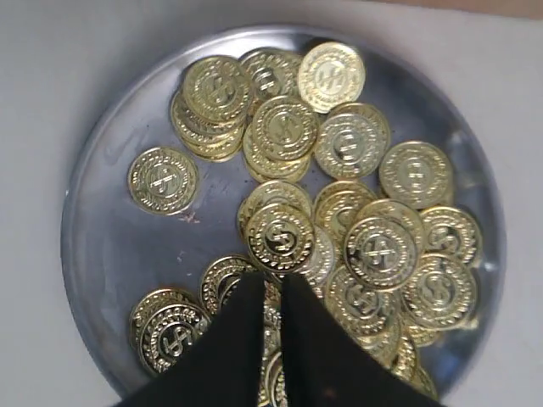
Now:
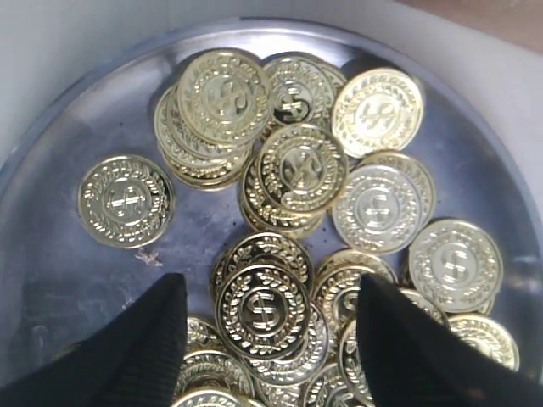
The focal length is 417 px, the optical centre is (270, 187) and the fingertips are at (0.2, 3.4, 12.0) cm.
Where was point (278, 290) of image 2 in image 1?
[288, 220]
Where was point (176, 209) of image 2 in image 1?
[200, 178]
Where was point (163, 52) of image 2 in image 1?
[166, 68]
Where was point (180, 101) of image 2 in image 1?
[186, 99]
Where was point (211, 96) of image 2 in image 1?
[208, 90]
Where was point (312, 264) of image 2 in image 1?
[309, 197]
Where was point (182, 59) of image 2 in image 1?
[181, 70]
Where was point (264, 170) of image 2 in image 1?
[258, 135]
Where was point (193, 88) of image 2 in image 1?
[193, 88]
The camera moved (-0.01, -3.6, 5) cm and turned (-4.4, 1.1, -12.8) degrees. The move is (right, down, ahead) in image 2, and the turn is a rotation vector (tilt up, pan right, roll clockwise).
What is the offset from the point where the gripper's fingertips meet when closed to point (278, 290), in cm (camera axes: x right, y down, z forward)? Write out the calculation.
Same point in image 1: (288, 220)
Lens distortion: small
With the camera's turn undone = (288, 220) rotated by (4.4, -1.1, 12.8) degrees = (276, 190)
Shift in y = 190 - 290 = -100 px
Pixels from centre = 190 - 187 = 3 px
Depth = (focal length · move down - pixels from centre · move ahead) / shift = (417 · (-3.6) - 3 · 5) / (-100) = (-1501.2 - 15) / (-100) = -1516.2 / (-100) = 15.2 cm
Right of the camera = (x - centre x) · depth / focal length = (278 - 270) · 15.2 / 417 = 0.3 cm
Down from the camera = (y - centre y) · depth / focal length = (290 - 187) · 15.2 / 417 = 3.8 cm
From the fingertips = (right, down, depth) - fingertips = (0.3, 3.8, 15.2) - (0.2, 3.4, 12.0) = (0.1, 0.4, 3.2) cm
Between the fingers? no
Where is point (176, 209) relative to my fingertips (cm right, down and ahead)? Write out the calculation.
Same point in image 1: (200, 178)
Lens distortion: small
With the camera's turn undone = (200, 178) rotated by (4.4, -1.1, 12.8) degrees = (199, 130)
Shift in y = 130 - 209 = -79 px
Pixels from centre = 130 - 187 = -57 px
Depth = (focal length · move down - pixels from centre · move ahead) / shift = (417 · (-3.6) - (-57) · 5) / (-79) = (-1501.2 - (-285)) / (-79) = -1216.2 / (-79) = 15.4 cm
Right of the camera = (x - centre x) · depth / focal length = (176 - 270) · 15.4 / 417 = -3.5 cm
Down from the camera = (y - centre y) · depth / focal length = (209 - 187) · 15.4 / 417 = 0.8 cm
From the fingertips = (right, down, depth) - fingertips = (-3.5, 0.8, 15.4) - (0.2, 3.4, 12.0) = (-3.7, -2.6, 3.4) cm
Between the fingers? no
